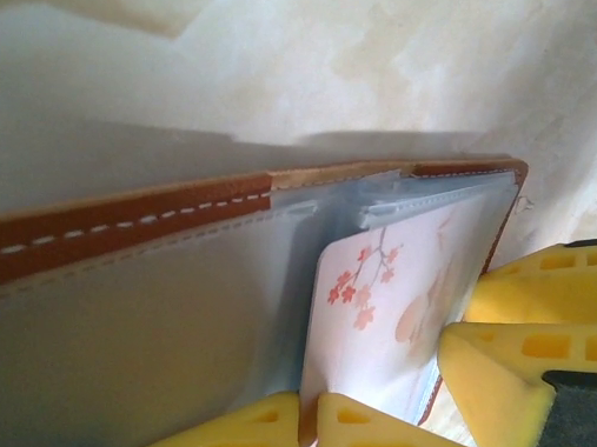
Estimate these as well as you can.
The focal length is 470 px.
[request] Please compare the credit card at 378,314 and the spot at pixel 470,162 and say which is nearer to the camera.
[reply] The credit card at 378,314
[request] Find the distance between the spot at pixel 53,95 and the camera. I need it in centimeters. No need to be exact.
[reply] About 5 centimeters
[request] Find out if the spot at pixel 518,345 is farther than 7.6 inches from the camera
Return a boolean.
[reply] False
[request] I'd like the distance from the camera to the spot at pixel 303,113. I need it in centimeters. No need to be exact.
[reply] About 8 centimeters
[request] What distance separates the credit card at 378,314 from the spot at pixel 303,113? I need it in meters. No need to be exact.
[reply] About 0.05 meters
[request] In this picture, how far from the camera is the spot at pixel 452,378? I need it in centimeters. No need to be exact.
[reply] About 12 centimeters
